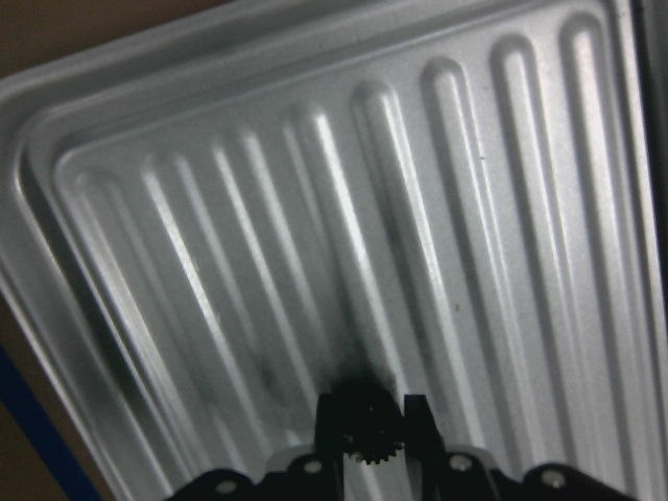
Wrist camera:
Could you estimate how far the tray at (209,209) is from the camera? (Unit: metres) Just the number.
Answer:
0.139
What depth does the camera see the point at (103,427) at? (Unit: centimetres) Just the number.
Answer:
15.0
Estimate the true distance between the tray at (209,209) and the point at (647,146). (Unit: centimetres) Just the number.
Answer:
13.1
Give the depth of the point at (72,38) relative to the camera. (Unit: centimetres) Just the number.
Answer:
12.4
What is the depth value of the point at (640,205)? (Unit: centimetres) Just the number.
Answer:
15.0
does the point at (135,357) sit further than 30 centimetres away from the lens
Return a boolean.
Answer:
false
